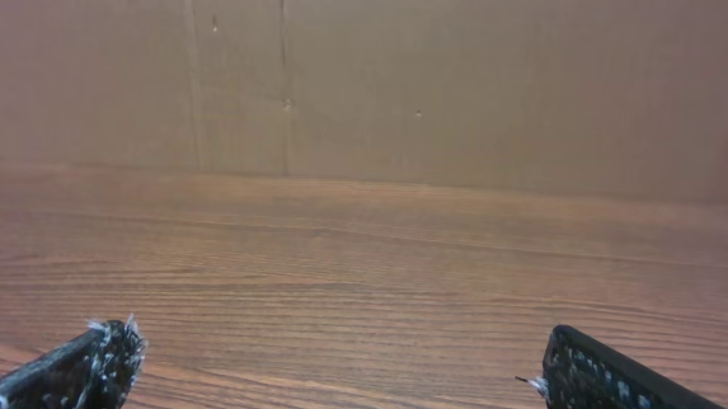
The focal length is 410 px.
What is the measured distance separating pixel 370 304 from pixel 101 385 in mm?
319

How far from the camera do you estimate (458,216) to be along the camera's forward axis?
547 millimetres

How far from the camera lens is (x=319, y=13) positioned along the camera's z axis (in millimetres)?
545

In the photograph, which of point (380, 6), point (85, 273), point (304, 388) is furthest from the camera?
point (380, 6)

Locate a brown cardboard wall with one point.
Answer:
[452,70]

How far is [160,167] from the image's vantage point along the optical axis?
0.668 meters

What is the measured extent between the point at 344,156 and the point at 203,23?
27.6 cm

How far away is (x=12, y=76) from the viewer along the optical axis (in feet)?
2.046

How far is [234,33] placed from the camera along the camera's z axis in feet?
1.857

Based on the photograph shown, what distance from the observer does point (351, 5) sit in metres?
0.537

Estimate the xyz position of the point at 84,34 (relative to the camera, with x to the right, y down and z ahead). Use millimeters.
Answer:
(-417, -253, 584)

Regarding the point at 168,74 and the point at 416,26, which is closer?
the point at 416,26

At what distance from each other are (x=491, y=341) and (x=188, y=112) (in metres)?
0.530

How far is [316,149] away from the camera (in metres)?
0.630

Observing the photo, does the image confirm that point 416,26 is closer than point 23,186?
Yes

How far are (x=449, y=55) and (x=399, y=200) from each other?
207 mm

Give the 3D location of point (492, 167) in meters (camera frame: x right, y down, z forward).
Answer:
(0.189, -0.056, 0.617)

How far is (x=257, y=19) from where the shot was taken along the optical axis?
0.555 metres
